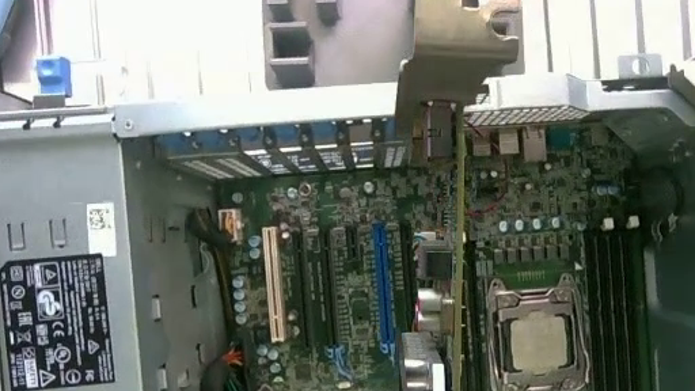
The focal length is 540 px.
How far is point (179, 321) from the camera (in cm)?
32.3
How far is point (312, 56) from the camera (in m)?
0.423
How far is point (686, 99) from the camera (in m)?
0.285
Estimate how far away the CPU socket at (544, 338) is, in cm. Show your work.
True size ≈ 7.6 cm
Opposite edges: (488, 344), (584, 335)
Size in pixels = √((584 − 488)² + (344 − 335)²) = 96 px
Distance from the camera = focal length × true size ÷ size in pixels = 540 × 7.6 ÷ 96 = 42.8 cm
